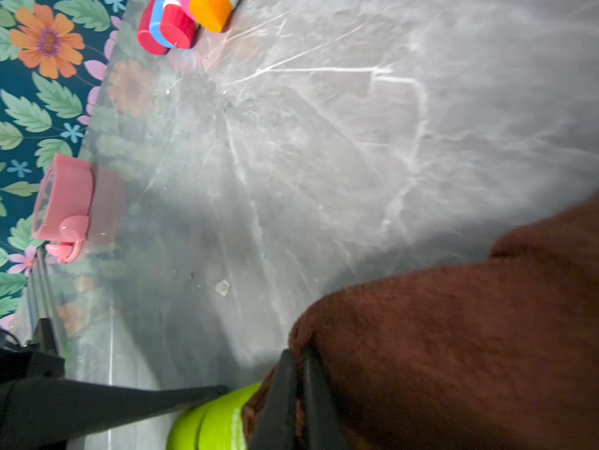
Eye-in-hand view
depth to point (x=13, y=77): 0.42 m.
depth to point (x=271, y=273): 0.13 m.
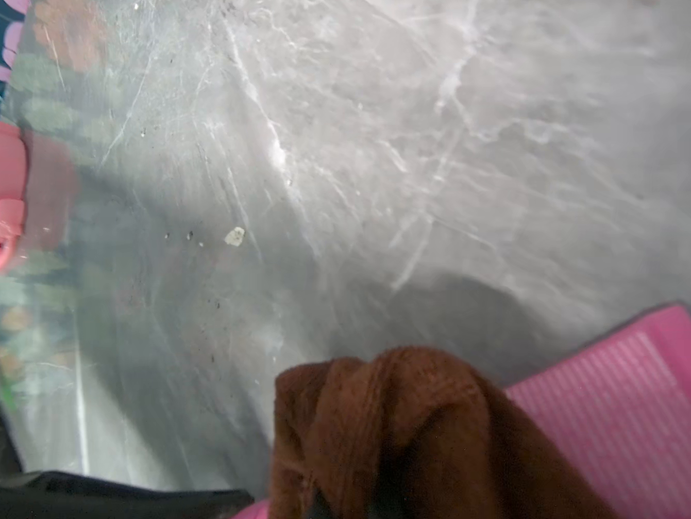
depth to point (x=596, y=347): 0.08 m.
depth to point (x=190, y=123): 0.19 m.
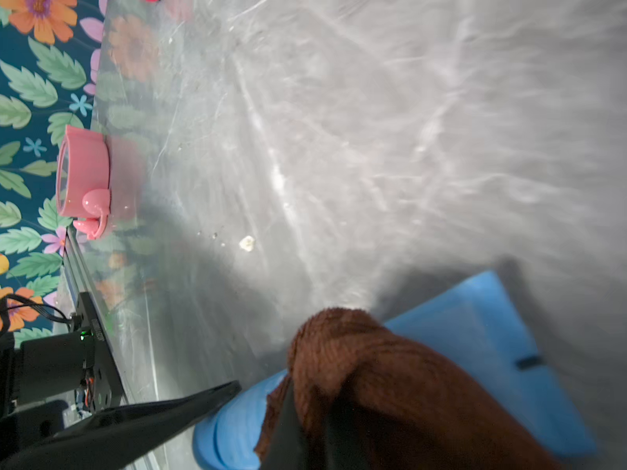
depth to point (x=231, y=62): 0.16 m.
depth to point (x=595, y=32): 0.07 m.
